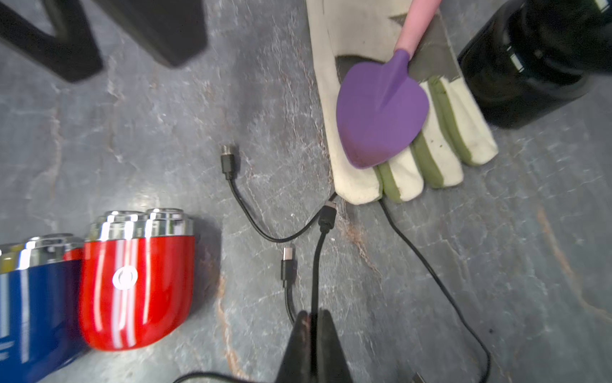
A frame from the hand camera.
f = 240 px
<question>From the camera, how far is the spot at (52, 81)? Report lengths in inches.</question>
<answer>Roughly 7 inches from the viewpoint.</answer>
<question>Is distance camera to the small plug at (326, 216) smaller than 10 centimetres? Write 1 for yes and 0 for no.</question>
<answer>0</answer>
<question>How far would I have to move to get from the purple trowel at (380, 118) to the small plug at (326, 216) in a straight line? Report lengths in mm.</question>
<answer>It's about 83 millimetres.</answer>
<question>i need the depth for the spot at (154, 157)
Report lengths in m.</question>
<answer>It's roughly 0.18 metres from the lens.</answer>
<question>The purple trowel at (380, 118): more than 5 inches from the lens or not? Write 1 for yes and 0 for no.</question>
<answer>1</answer>
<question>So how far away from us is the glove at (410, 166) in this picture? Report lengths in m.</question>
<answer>0.18 metres.</answer>
